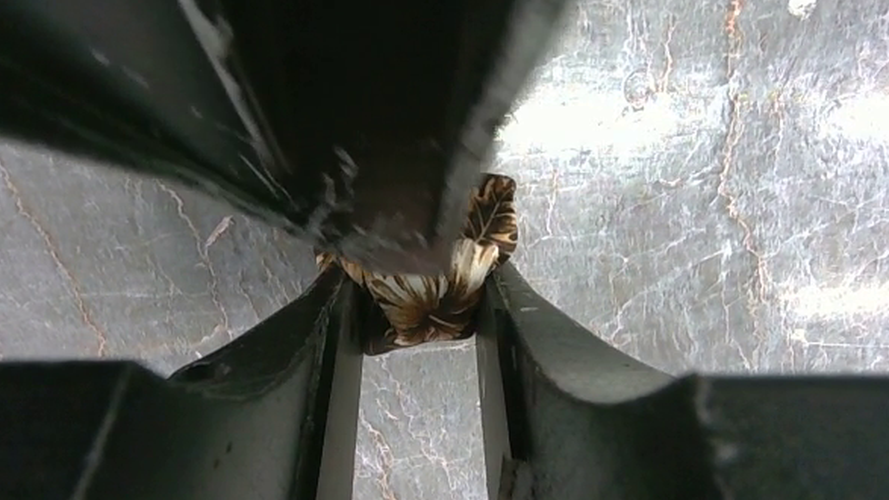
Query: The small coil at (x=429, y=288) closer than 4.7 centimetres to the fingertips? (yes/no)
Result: Yes
